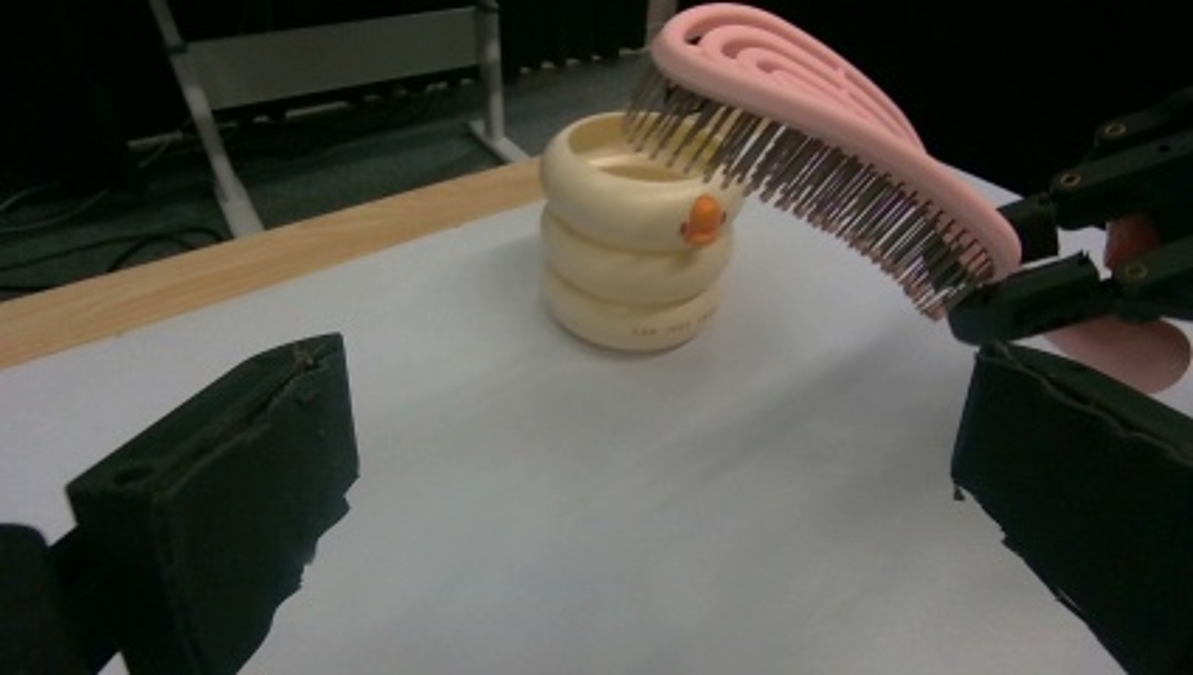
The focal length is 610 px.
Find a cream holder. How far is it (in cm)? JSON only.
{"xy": [634, 220], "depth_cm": 27.2}
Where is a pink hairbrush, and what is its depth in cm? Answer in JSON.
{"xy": [797, 113], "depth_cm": 13.8}
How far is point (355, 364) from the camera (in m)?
0.32
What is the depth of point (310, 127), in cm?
191.5
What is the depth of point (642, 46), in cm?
256.3
